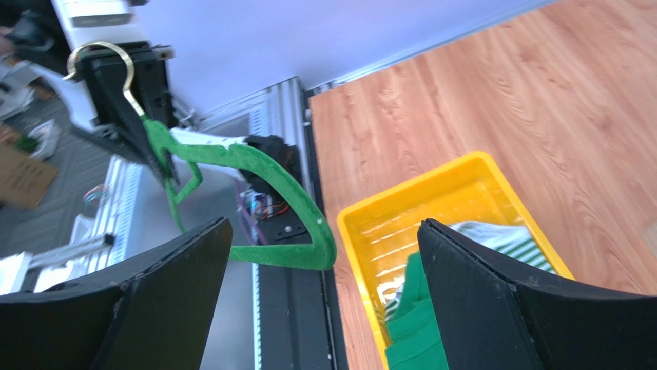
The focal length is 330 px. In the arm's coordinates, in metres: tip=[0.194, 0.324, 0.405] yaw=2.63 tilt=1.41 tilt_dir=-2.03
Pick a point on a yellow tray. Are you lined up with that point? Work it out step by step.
Yellow tray: pixel (462, 191)
Spot straight below the gripper: (409, 317)
Error right in the image ≈ 0.099 m
Error up in the image ≈ 0.195 m
Image right, in the arm's axes = (cos(yaw), sin(yaw)) = (cos(2.63), sin(2.63)) = (-0.872, 0.490)
Image up, in the arm's axes = (-sin(yaw), cos(yaw)) = (-0.490, -0.872)
Move = error right × image right + error up × image up = 0.099 × (-0.872, 0.490) + 0.195 × (-0.490, -0.872) = (-0.182, -0.122) m
Goal = tip + move = (0.194, 0.324) + (-0.182, -0.122) = (0.012, 0.202) m
Length of the move = √((-0.182)² + (-0.122)²) = 0.219 m
Lined up (within 0.02 m)? 0.219 ≥ 0.02, so no
